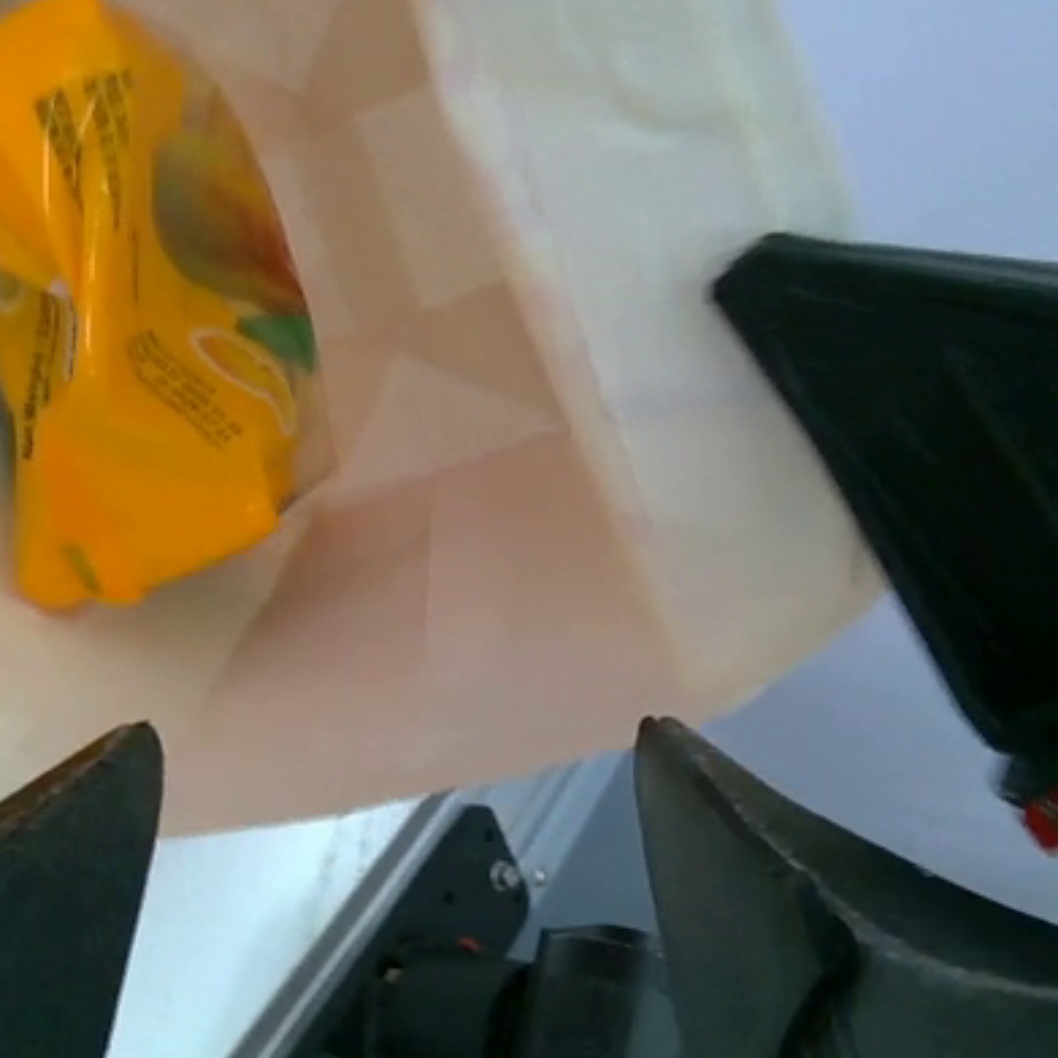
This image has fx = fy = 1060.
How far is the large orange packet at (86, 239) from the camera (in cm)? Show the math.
Real size ≈ 12.6 cm
Edge pixels: (2, 18), (210, 564)
Size in pixels = √((210 - 2)² + (564 - 18)²) = 584 px
Distance from the camera = focal length · real size / size in pixels = 1060 · 12.6 / 584 = 22.9 cm
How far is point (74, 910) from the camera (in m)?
0.112
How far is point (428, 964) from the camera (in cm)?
42.5
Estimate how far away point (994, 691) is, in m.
0.152
